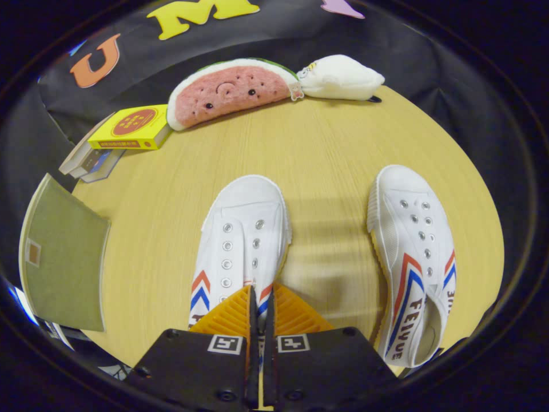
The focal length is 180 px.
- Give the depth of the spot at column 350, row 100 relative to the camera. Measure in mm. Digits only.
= 343
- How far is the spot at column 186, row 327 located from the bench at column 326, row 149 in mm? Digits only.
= 325
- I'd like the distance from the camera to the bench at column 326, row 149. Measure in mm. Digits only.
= 255
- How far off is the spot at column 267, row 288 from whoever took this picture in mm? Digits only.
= 125
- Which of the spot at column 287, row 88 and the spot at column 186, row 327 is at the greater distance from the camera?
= spot at column 287, row 88
